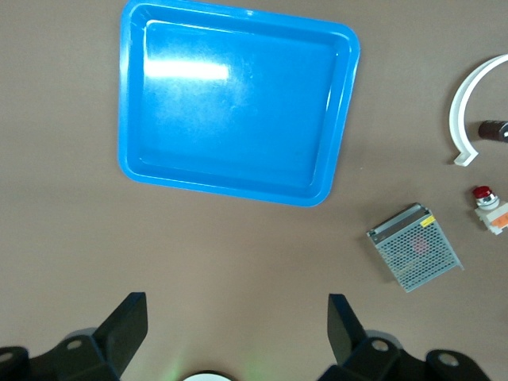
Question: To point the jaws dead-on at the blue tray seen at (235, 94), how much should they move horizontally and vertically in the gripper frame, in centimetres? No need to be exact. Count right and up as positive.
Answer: -2, 19

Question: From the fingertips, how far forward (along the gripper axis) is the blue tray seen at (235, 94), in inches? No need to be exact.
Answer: 13

